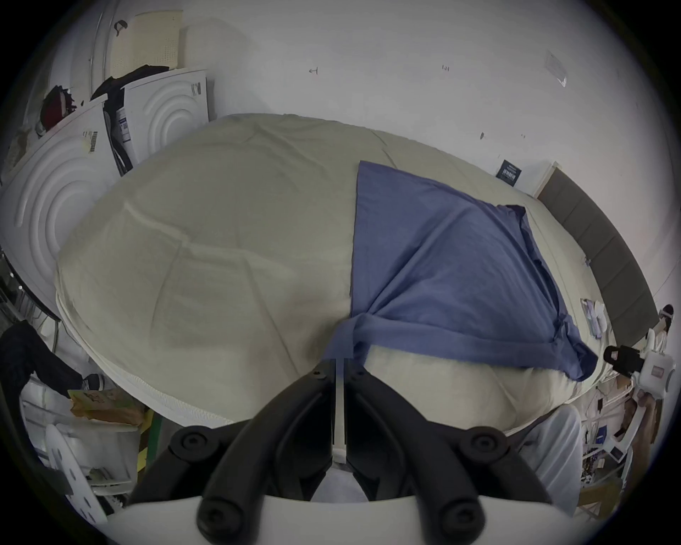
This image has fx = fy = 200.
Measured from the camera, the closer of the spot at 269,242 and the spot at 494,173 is the spot at 269,242.
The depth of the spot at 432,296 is 241 millimetres.
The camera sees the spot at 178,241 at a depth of 237 millimetres.
